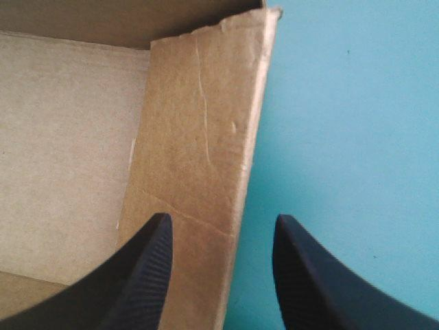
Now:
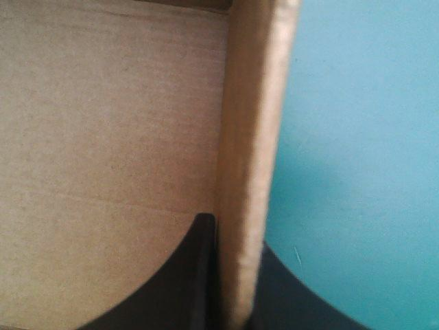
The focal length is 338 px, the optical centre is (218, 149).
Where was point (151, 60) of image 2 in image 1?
[126, 84]
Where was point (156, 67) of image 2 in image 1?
[129, 89]
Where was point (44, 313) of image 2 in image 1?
[21, 249]
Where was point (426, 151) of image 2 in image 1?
[299, 170]
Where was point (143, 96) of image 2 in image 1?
[117, 106]
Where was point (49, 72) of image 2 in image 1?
[61, 83]
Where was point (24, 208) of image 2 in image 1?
[25, 170]
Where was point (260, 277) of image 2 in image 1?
on the gripper
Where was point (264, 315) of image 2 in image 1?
on the gripper
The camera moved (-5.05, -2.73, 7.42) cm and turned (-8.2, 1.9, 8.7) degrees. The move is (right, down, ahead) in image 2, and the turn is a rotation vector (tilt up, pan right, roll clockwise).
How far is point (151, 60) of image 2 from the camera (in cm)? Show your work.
In image 1: (126, 84)
Lens distortion: small
With the camera's turn undone = (126, 84) rotated by (8.2, -1.9, -8.7) degrees = (97, 48)
Disparity in x = 97 - 151 = -54 px
Pixels from centre = 97 - 218 = -121 px
Depth = (focal length · move right - pixels from centre · move ahead) / disparity = (338 · (-5.05) - (-121) · 7.42) / (-54) = (-1706.9 - (-897.82)) / (-54) = -809.08 / (-54) = 15.0 cm
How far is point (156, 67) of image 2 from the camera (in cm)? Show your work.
In image 1: (129, 89)
Lens distortion: small
With the camera's turn undone = (129, 89) rotated by (8.2, -1.9, -8.7) degrees = (101, 53)
Disparity in x = 101 - 156 = -55 px
Pixels from centre = 101 - 218 = -117 px
Depth = (focal length · move right - pixels from centre · move ahead) / disparity = (338 · (-5.05) - (-117) · 7.42) / (-55) = (-1706.9 - (-868.14)) / (-55) = -838.76 / (-55) = 15.3 cm
